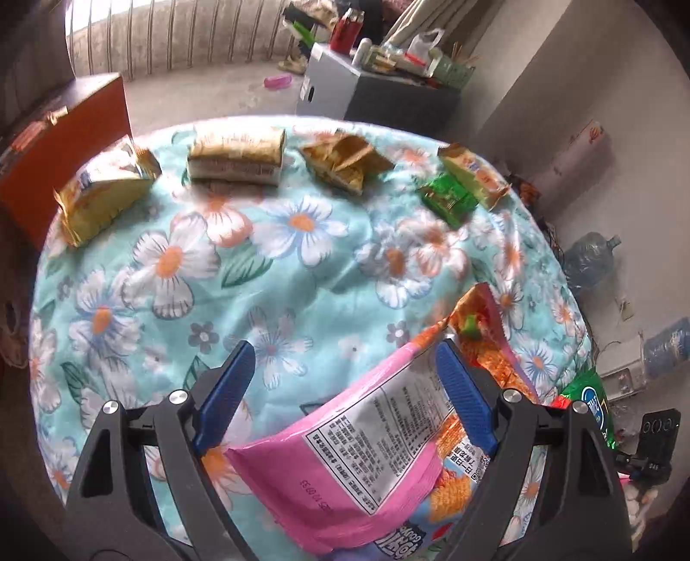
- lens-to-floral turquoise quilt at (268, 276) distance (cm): 14.7
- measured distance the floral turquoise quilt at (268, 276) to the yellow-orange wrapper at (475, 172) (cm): 27.6
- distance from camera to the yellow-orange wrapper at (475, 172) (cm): 28.4
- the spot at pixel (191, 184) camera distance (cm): 16.5
